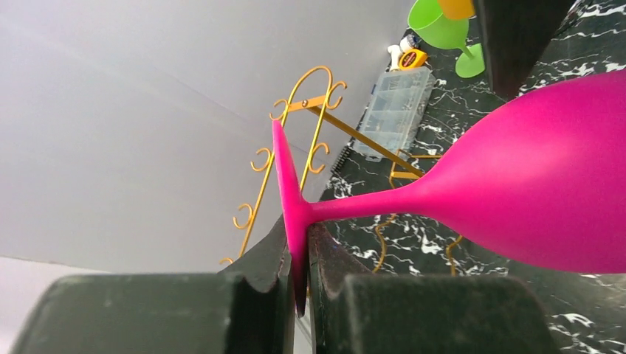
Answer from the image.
Input: What depth does the camera see the point at <577, 68> at, in metres?
Output: 0.480
Input: Give me the depth of the point at <237, 105>. Use metres.
Output: 0.684
Input: I want the depth gap: how far behind the point at <431, 234> is the point at <379, 168>, in metres?
Output: 0.152
Input: Depth order question: does the point at <299, 21> come after the point at <263, 302> going away from the camera?
Output: Yes.
Input: How far from the camera would you say the point at <195, 181> is, in metres?
Output: 0.694
Input: What is the distance between the point at <299, 21> and the point at <379, 168>, measured point to point, in metres?
Output: 0.368
